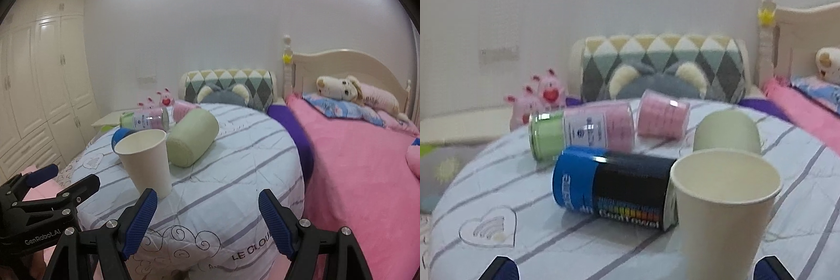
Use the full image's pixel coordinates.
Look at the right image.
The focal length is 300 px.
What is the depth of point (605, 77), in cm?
113.1
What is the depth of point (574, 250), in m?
0.243
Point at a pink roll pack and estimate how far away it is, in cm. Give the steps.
Pixel: (663, 115)
Edge pixels: (660, 140), (665, 95)
Apparent size = √((665 - 660)² + (140 - 95)²) = 45 px
True size ≈ 6.4 cm
Depth = focal length × true size / apparent size = 300 × 6.4 / 45 = 42.7 cm
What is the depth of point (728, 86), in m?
1.097
